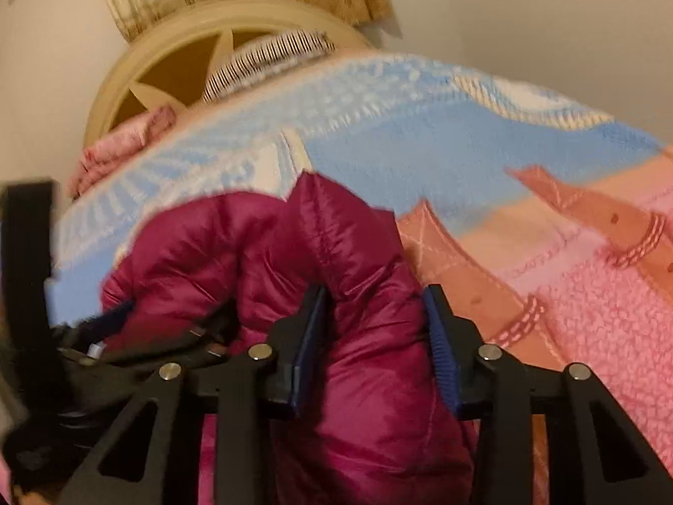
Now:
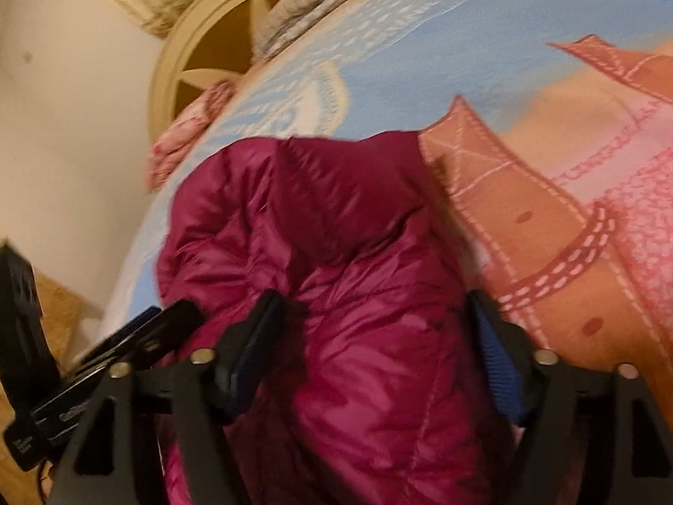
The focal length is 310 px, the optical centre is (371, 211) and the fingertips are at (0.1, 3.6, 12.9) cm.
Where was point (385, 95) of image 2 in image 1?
[350, 180]
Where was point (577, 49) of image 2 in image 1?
[525, 178]
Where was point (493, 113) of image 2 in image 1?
[452, 220]
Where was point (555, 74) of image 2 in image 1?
[505, 197]
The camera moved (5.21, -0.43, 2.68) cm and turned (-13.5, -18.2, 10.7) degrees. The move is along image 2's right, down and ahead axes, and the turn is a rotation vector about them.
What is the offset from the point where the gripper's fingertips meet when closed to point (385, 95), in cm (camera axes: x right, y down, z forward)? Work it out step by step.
Match in image 1: (350, 180)
Lens distortion: small
Without the rotation = (350, 180) rotated by (13.5, 18.2, -10.7) degrees = (438, 96)
Shift in x = 438 − 385 = 53 px
Pixels from centre = 438 − 371 = 67 px
Depth = (focal length × move right − pixels from centre × move ahead) ÷ shift = (310 × 5.21 − 67 × 2.68) ÷ 53 = (1615.1 − 179.56) ÷ 53 = 1435.54 ÷ 53 = 27.1 cm
Right of the camera ≈ 1.3 cm
Down from the camera ≈ -10.8 cm
From the fingertips = (right, down, depth) − fingertips = (1.3, -10.8, 27.1) − (0.1, 3.6, 12.9) = (1.2, -14.4, 14.2) cm
Between the fingers? no
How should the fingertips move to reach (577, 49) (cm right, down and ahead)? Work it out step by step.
Match in image 1: (525, 178)
Lens distortion: too large to triangulate
Depth ≈ 13.9 cm
Right of the camera ≈ 12.6 cm
Down from the camera ≈ -9.9 cm
From the fingertips = (right, down, depth) − fingertips = (12.6, -9.9, 13.9) − (0.1, 3.6, 12.9) = (12.5, -13.5, 1.0) cm
Between the fingers? no
